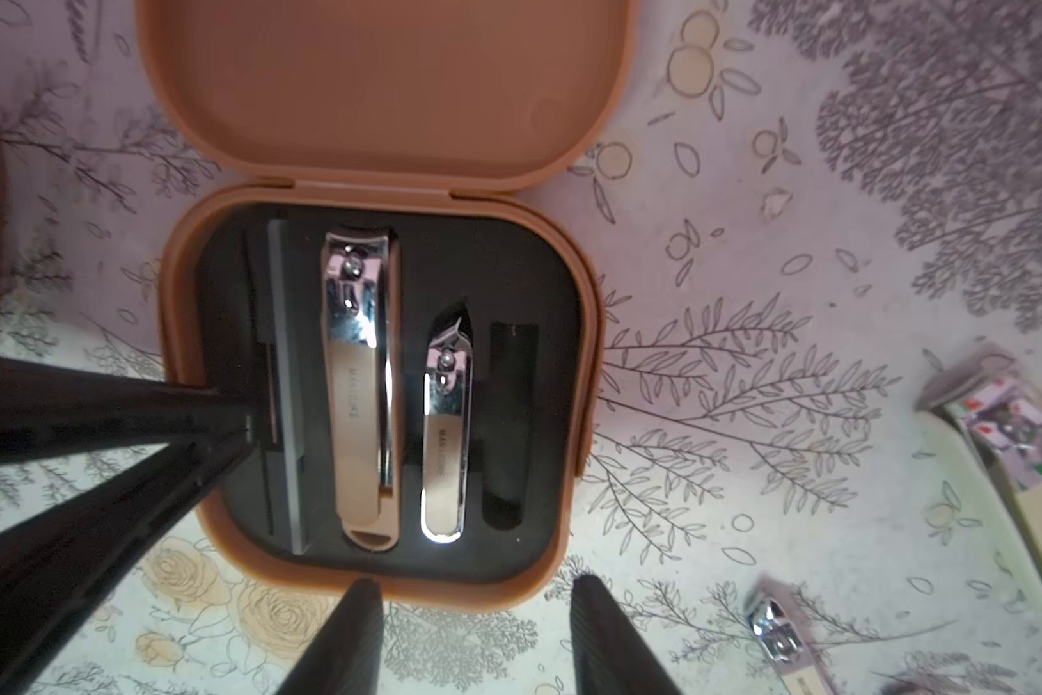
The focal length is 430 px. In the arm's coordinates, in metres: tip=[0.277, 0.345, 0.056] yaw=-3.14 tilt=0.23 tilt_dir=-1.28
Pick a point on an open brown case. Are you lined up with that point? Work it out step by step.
Open brown case: at (386, 85)
Where the gripper would land: (484, 518)
Error right in the image: about -0.024 m
Error up in the image: about 0.106 m
Image right, in the arm's axes = (cos(yaw), sin(yaw)) = (cos(-3.14), sin(-3.14)) = (-1.000, -0.002)
Image up, in the arm's axes = (-sin(yaw), cos(yaw)) = (0.002, -1.000)
Move = error right * image right + error up * image up = -0.024 * (-1.000, -0.002) + 0.106 * (0.002, -1.000) = (0.024, -0.106) m
Target = tip + move = (0.277, 0.345) + (0.024, -0.106) = (0.301, 0.239) m
Distance to move = sqrt(0.024^2 + (-0.106)^2) = 0.109 m
Lined up (within 0.02 m)? 0.109 >= 0.02, so no
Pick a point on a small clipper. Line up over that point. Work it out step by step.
Small clipper: at (445, 437)
Where the gripper would land: (484, 518)
Error right in the image: about -0.011 m
Error up in the image: about 0.025 m
Image right, in the arm's axes = (cos(yaw), sin(yaw)) = (cos(-3.14), sin(-3.14)) = (-1.000, -0.002)
Image up, in the arm's axes = (-sin(yaw), cos(yaw)) = (0.002, -1.000)
Move = error right * image right + error up * image up = -0.011 * (-1.000, -0.002) + 0.025 * (0.002, -1.000) = (0.011, -0.025) m
Target = tip + move = (0.277, 0.345) + (0.011, -0.025) = (0.288, 0.320) m
Distance to move = sqrt(0.011^2 + (-0.025)^2) = 0.027 m
Lined up before moving (within 0.02 m)? 0.027 >= 0.02, so no
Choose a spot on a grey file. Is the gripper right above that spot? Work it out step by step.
Grey file: at (286, 384)
Where the gripper would land: (484, 518)
Error right in the image: about -0.053 m
Error up in the image: about 0.039 m
Image right, in the arm's axes = (cos(yaw), sin(yaw)) = (cos(-3.14), sin(-3.14)) = (-1.000, -0.002)
Image up, in the arm's axes = (-sin(yaw), cos(yaw)) = (0.002, -1.000)
Move = error right * image right + error up * image up = -0.053 * (-1.000, -0.002) + 0.039 * (0.002, -1.000) = (0.053, -0.039) m
Target = tip + move = (0.277, 0.345) + (0.053, -0.039) = (0.330, 0.306) m
Distance to move = sqrt(0.053^2 + (-0.039)^2) = 0.066 m
Lined up (within 0.02 m)? 0.066 >= 0.02, so no
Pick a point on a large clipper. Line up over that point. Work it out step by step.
Large clipper: at (361, 384)
Where the gripper would land: (484, 518)
Error right in the image: about -0.032 m
Error up in the image: about 0.040 m
Image right, in the arm's axes = (cos(yaw), sin(yaw)) = (cos(-3.14), sin(-3.14)) = (-1.000, -0.002)
Image up, in the arm's axes = (-sin(yaw), cos(yaw)) = (0.002, -1.000)
Move = error right * image right + error up * image up = -0.032 * (-1.000, -0.002) + 0.040 * (0.002, -1.000) = (0.032, -0.040) m
Target = tip + move = (0.277, 0.345) + (0.032, -0.040) = (0.309, 0.305) m
Distance to move = sqrt(0.032^2 + (-0.040)^2) = 0.051 m
Lined up before moving (within 0.02 m)? 0.051 >= 0.02, so no
